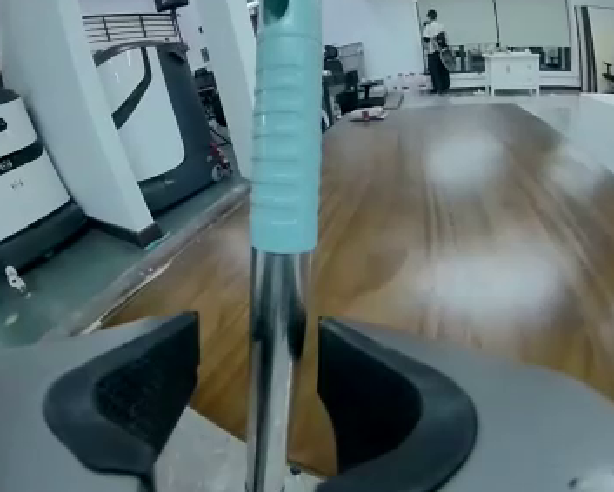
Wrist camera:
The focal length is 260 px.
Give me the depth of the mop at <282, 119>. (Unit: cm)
Roughly 7.2cm
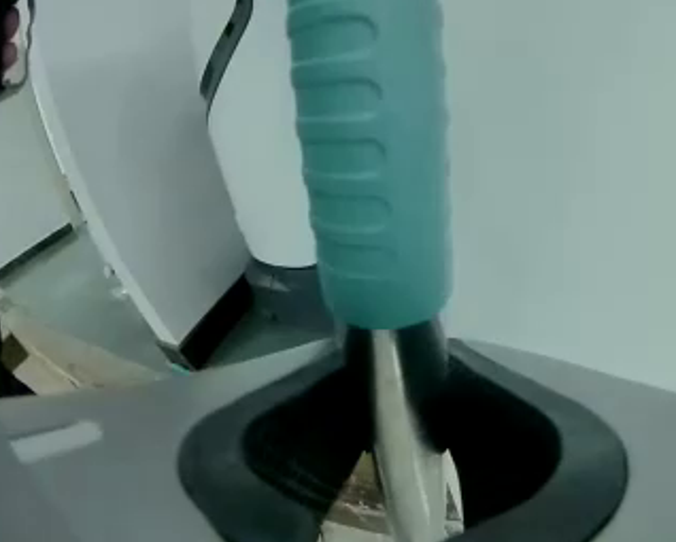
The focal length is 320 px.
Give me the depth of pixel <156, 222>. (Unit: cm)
Roughly 82.3cm
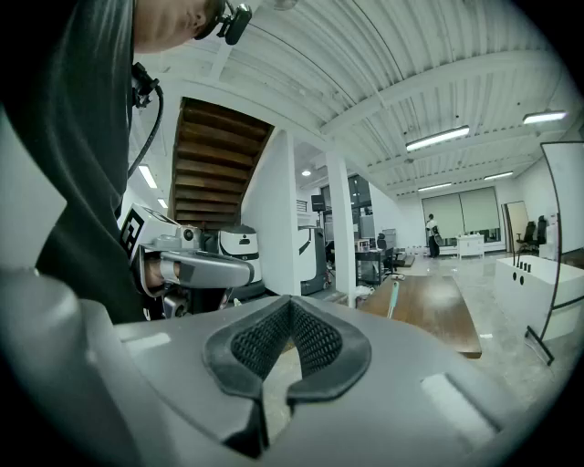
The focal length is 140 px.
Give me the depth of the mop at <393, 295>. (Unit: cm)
Roughly 42.4cm
